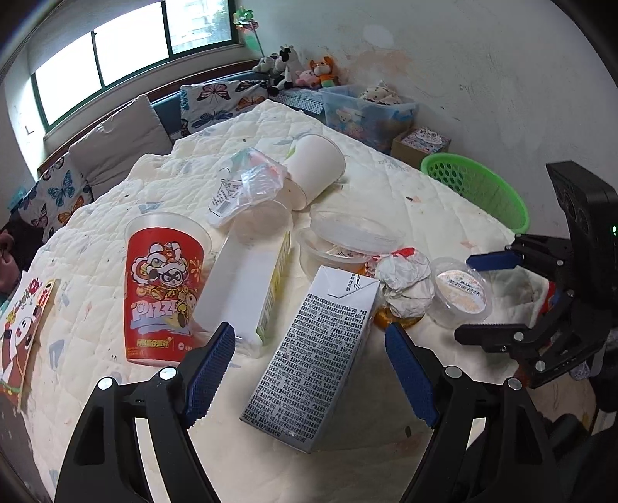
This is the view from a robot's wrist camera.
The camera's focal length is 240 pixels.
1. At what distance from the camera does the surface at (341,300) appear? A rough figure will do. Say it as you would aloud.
Fourteen centimetres
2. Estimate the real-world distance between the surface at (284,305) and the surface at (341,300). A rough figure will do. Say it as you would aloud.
Eight centimetres
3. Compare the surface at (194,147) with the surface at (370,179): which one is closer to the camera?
The surface at (370,179)
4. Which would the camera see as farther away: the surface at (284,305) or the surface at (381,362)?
The surface at (284,305)
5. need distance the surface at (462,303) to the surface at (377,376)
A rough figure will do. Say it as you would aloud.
Nine centimetres
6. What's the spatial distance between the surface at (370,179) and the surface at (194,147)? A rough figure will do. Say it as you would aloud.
Thirty-eight centimetres
